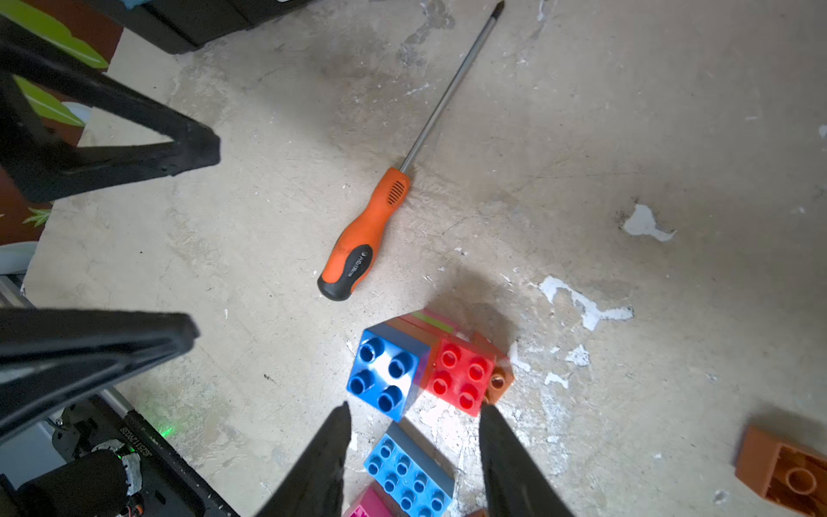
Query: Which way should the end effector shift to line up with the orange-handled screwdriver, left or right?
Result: Left
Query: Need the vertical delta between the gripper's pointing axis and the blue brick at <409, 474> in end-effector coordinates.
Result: Down by 14.2 centimetres
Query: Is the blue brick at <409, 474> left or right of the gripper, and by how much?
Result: Left by 0.3 centimetres
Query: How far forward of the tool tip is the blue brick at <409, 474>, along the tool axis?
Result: 6.3 centimetres
